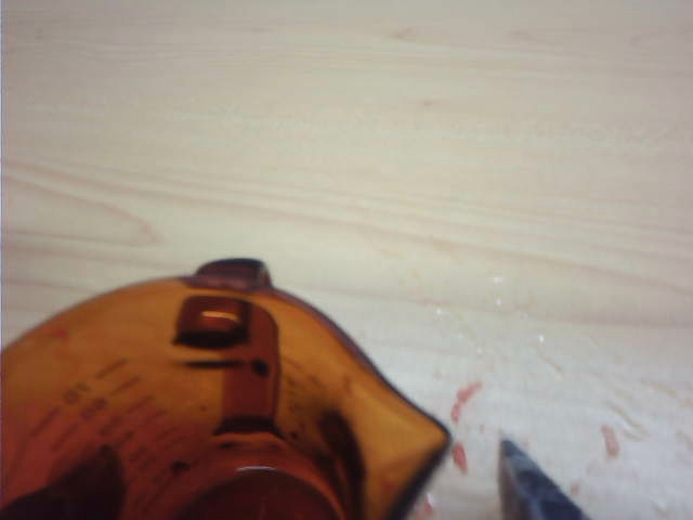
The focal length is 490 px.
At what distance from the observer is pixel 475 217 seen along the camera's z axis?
0.17 meters

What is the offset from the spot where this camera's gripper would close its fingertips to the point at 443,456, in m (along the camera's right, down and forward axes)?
(0.030, 0.010, 0.021)

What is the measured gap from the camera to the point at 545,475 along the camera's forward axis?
4.38 inches

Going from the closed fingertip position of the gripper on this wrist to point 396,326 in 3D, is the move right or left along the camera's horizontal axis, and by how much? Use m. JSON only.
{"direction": "right", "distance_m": 0.022}

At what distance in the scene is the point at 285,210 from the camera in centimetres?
18.6

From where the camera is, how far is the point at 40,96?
27.2 cm

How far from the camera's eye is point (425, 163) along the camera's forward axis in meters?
0.20

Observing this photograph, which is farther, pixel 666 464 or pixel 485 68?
pixel 485 68

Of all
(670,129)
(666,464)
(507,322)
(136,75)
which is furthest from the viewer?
(136,75)

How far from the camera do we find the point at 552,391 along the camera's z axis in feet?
0.41

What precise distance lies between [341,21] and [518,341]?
25.0 cm

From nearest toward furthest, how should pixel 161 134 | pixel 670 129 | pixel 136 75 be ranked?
pixel 670 129
pixel 161 134
pixel 136 75

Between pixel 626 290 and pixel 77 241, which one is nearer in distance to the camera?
pixel 626 290

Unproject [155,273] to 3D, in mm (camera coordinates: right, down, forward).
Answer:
(-67, 5, 168)

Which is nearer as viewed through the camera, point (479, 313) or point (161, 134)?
point (479, 313)

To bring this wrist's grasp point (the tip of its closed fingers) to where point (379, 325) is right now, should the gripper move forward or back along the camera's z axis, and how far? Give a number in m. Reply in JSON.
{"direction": "forward", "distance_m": 0.050}

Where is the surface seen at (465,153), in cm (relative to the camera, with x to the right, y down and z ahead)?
(4.6, -4.3, 20.2)

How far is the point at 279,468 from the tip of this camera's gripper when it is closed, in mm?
26

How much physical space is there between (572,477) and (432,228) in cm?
8.8

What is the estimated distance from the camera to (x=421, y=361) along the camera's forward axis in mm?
136

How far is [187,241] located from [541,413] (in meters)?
0.13

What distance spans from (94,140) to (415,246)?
0.545 ft

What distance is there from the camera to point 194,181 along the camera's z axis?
0.670 feet

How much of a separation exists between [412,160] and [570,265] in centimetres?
7.6

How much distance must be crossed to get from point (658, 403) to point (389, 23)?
0.26m

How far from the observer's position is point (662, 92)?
0.22 metres

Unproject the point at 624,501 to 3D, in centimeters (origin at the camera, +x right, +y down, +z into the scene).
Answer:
(5.9, 5.3, 10.7)
